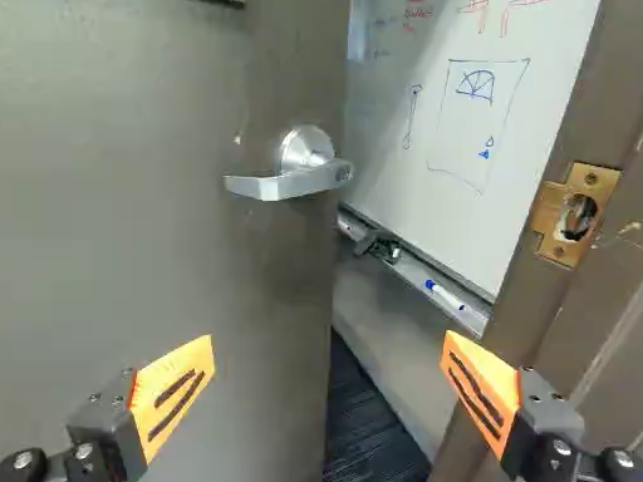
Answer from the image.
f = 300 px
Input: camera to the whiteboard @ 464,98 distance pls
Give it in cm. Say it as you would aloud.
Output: sixty-four centimetres
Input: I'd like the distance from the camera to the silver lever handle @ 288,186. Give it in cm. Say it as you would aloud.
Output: thirty-one centimetres
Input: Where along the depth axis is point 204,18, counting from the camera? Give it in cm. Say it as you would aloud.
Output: twenty-seven centimetres
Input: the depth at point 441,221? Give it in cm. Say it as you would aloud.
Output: seventy-three centimetres
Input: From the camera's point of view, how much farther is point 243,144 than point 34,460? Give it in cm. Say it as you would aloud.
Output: twenty-four centimetres
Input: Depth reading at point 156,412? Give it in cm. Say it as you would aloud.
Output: twelve centimetres
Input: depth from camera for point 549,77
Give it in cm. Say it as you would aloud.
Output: forty-nine centimetres
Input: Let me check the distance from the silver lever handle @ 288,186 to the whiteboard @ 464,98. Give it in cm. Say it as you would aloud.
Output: fifty-two centimetres
